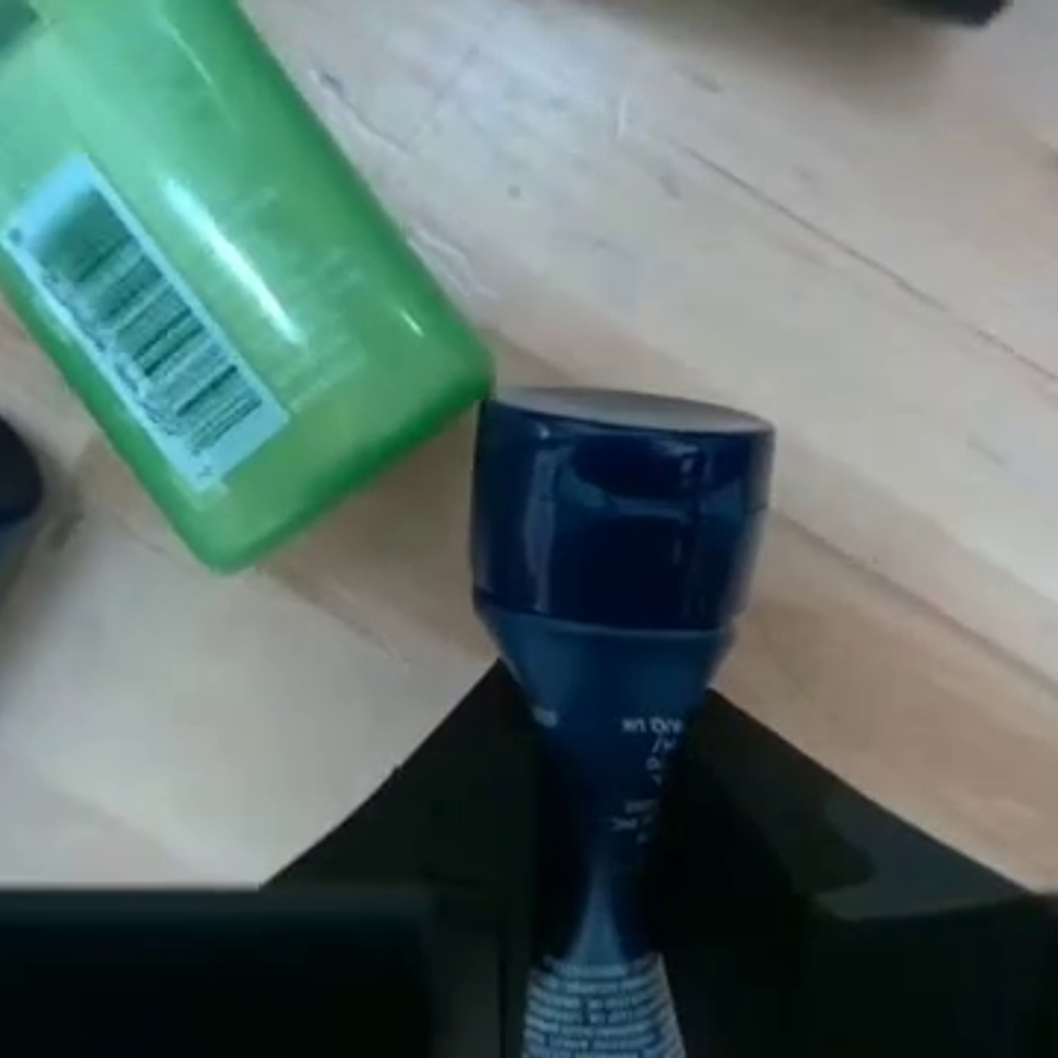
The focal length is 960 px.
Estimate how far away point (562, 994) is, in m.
0.09
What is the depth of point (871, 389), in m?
0.12
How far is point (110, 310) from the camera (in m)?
0.09
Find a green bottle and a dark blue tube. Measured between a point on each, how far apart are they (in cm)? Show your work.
Green bottle: pixel (130, 251), depth ≈ 8.7 cm
Dark blue tube: pixel (606, 574), depth ≈ 8.1 cm
Gap across the image ≈ 5.2 cm
Depth gap = 8.7 − 8.1 = 0.6 cm
Straight-line distance = √(gap across the image² + depth gap²) = √(5.2² + 0.6²) = 5.2 cm
